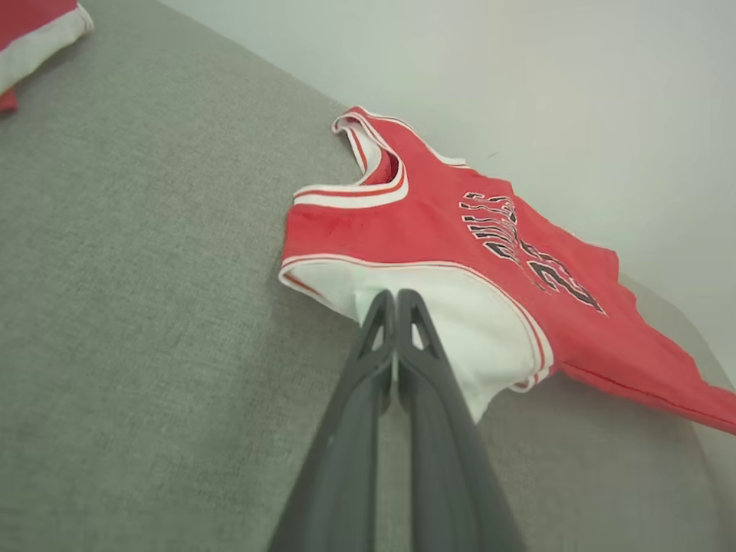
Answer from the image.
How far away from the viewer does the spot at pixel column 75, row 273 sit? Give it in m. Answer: 0.172 m
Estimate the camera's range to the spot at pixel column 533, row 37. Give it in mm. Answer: 506 mm
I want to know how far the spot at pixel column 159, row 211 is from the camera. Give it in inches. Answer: 8.2 in
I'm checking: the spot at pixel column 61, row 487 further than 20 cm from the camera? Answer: no
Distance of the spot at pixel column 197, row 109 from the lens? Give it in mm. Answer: 281 mm
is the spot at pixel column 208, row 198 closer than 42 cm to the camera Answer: yes
